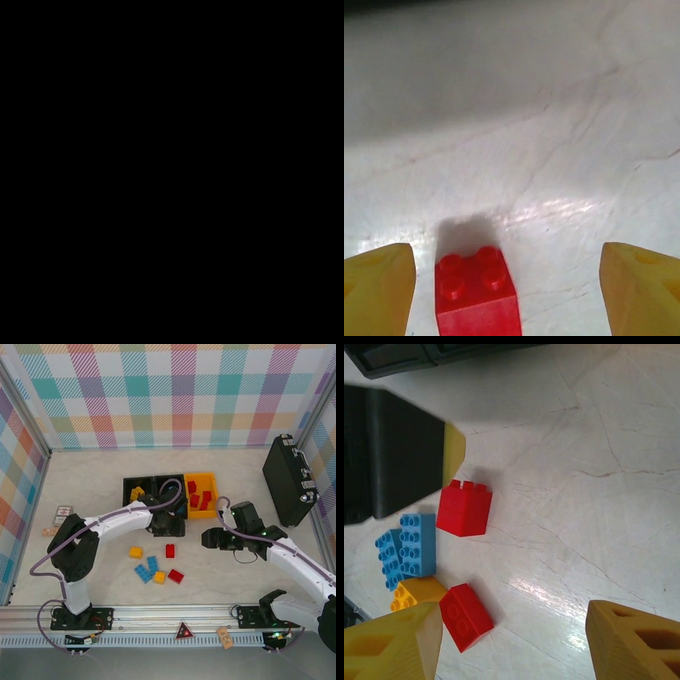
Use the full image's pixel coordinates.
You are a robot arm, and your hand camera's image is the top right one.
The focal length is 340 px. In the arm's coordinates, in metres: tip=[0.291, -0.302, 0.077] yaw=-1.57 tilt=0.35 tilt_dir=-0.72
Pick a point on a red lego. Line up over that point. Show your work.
Red lego: pixel (477, 292)
Where the gripper would land: (474, 190)
Error right in the picture ≈ -0.004 m
Error up in the picture ≈ -0.032 m
Picture right, in the arm's axes = (cos(yaw), sin(yaw)) = (cos(-1.57), sin(-1.57)) = (0.001, -1.000)
Picture up, in the arm's axes = (-sin(yaw), cos(yaw)) = (1.000, 0.001)
Move = error right × picture right + error up × picture up = -0.004 × (0.001, -1.000) + (-0.032) × (1.000, 0.001) = (-0.032, 0.004) m
New position = tip + move = (0.291, -0.302) + (-0.032, 0.004) = (0.259, -0.298) m
Length of the move = √((-0.032)² + 0.004²) = 0.032 m
Lined up to begin with (within 0.02 m)? 0.032 ≥ 0.02, so no
